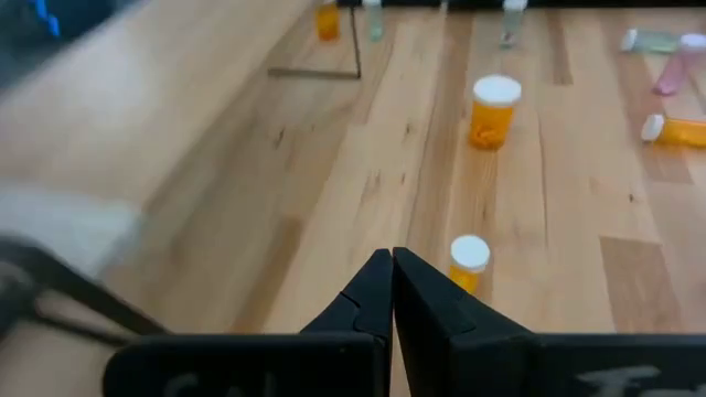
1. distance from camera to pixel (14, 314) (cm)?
14.5
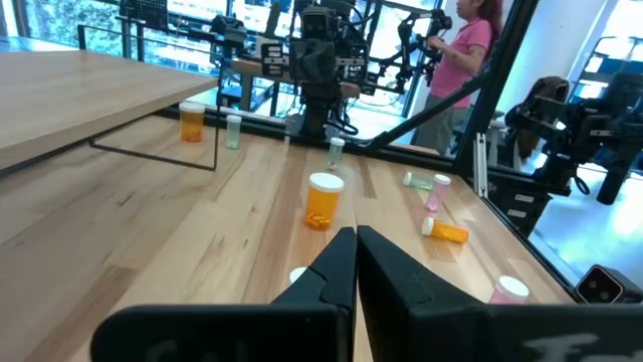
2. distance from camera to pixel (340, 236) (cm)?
9.7
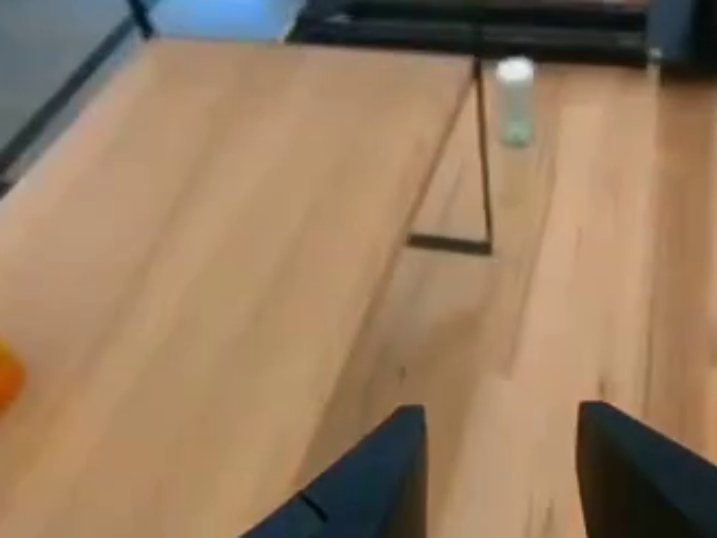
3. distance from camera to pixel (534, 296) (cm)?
44.8
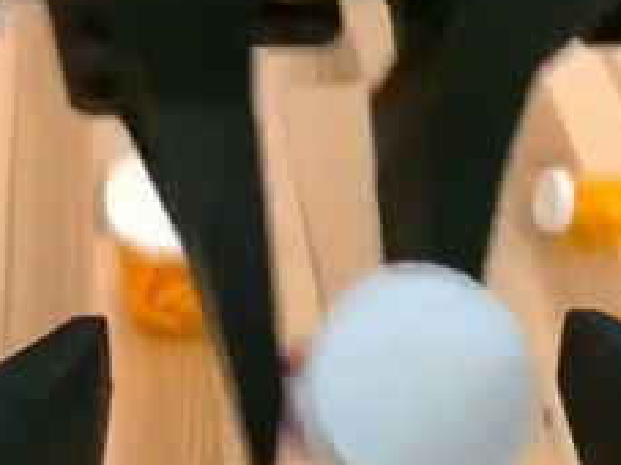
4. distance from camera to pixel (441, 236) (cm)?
14.3
